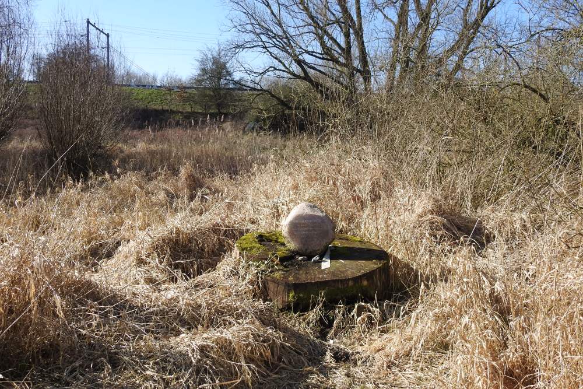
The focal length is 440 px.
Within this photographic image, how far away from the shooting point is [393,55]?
6633mm

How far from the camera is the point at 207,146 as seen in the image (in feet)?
34.0

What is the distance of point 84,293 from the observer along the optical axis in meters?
2.84

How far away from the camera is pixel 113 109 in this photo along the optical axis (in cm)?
987

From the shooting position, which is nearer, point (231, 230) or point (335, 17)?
point (231, 230)

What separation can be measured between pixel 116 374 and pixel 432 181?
4.43 m

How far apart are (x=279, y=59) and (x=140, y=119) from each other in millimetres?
11485

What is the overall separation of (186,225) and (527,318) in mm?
3177

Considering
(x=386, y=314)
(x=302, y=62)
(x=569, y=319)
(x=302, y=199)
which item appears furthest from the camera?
(x=302, y=62)

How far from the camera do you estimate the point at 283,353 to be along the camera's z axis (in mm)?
2881

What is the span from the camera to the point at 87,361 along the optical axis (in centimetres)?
240

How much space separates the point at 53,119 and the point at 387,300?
7460mm

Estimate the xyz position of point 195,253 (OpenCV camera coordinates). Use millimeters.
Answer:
(-955, 587, 4363)

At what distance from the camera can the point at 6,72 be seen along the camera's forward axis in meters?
7.87

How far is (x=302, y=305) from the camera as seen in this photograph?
3428 millimetres

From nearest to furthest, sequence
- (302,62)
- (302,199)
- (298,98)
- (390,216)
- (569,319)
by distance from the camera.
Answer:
1. (569,319)
2. (390,216)
3. (302,199)
4. (298,98)
5. (302,62)

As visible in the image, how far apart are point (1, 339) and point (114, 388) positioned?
63 cm

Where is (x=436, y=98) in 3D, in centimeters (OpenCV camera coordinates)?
(201, -133, 607)

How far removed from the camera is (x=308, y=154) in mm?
7348

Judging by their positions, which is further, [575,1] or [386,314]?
[575,1]

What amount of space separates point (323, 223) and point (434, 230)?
3.85 ft

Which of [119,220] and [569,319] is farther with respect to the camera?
[119,220]

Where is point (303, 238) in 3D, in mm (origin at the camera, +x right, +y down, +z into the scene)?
(104, 386, 3818)
